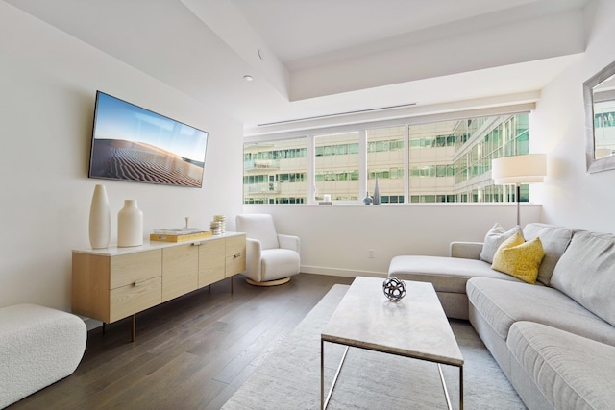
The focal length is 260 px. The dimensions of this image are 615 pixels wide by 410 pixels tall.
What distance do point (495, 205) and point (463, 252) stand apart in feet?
2.67

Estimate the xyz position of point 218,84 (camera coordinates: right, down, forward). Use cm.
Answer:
(-95, -130, 277)

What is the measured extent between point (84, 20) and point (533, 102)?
4.45m

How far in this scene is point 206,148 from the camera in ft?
10.5

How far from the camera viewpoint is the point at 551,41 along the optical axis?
2254mm

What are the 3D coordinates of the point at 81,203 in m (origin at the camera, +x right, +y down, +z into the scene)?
(-1.78, -0.02, 2.04)

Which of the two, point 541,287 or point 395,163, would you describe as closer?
point 541,287

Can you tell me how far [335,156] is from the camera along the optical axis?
4090 mm

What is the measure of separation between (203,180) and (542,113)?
13.4ft

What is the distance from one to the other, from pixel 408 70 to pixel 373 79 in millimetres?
359

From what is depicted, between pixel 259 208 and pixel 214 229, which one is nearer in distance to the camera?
pixel 214 229

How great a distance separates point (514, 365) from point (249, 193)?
3.98m

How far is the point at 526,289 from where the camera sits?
1.78m

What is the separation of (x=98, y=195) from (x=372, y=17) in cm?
272

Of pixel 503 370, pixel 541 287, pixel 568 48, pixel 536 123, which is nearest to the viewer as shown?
pixel 503 370

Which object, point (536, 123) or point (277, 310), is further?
point (536, 123)

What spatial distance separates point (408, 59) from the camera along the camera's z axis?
2.67m

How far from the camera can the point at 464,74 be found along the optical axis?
2.55 m

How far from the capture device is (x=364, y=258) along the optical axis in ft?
12.0

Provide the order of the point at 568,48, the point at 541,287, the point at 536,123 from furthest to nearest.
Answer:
the point at 536,123 > the point at 568,48 > the point at 541,287

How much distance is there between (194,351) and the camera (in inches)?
70.2

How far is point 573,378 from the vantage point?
2.97ft

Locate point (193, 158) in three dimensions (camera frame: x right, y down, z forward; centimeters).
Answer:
(-133, -54, 303)
